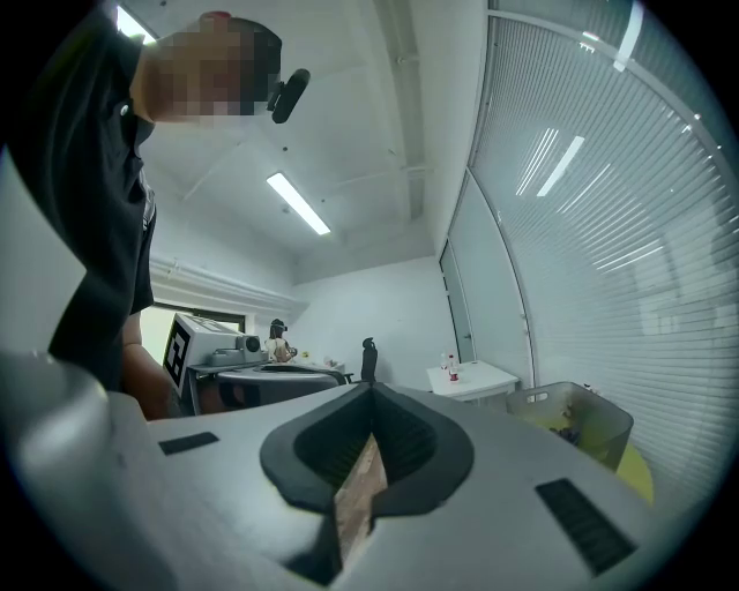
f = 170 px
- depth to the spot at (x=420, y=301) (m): 2.99
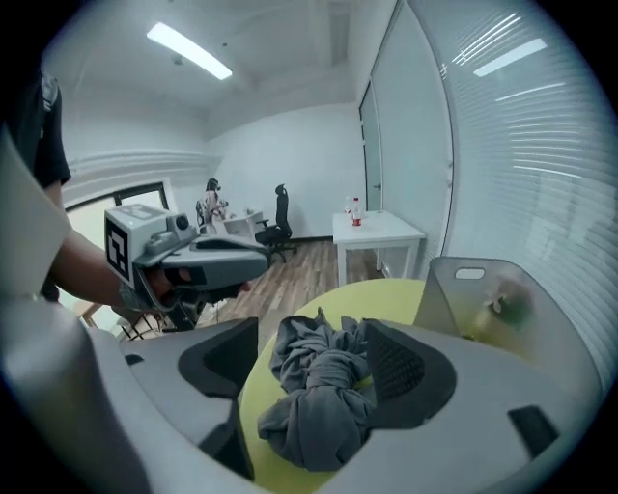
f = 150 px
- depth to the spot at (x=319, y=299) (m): 0.52
